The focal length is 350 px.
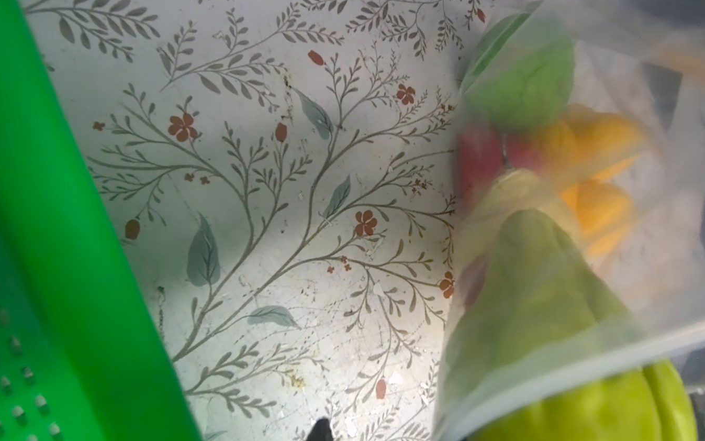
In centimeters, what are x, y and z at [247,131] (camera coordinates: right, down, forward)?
(-5.5, -4.4, 19.6)

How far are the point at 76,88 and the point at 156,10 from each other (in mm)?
52

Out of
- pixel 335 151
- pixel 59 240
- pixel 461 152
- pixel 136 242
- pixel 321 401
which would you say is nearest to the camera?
pixel 59 240

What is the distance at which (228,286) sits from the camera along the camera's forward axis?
18.2 centimetres

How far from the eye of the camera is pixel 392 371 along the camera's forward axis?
0.696 ft

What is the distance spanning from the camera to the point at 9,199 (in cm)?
7.7

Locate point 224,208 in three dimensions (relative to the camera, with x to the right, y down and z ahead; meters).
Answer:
(-0.064, -0.005, 0.186)

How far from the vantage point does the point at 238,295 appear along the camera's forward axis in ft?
0.60

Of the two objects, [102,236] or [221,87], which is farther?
[221,87]

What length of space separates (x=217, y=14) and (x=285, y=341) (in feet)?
0.54

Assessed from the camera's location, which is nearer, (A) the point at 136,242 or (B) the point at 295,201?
(A) the point at 136,242

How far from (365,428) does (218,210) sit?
0.460ft

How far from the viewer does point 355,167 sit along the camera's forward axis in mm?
219

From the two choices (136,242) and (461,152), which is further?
(461,152)

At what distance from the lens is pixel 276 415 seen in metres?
0.18

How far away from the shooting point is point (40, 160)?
3.10 inches

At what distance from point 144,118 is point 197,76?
1.28 inches

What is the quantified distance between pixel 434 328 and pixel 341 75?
0.536ft

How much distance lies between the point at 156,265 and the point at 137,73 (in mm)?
85

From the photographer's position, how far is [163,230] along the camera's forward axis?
17.4cm

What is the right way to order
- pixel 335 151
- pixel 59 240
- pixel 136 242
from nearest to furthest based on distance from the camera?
pixel 59 240 → pixel 136 242 → pixel 335 151

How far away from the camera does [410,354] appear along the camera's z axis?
21.9cm

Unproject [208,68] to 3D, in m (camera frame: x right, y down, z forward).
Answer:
(-0.073, -0.073, 0.192)
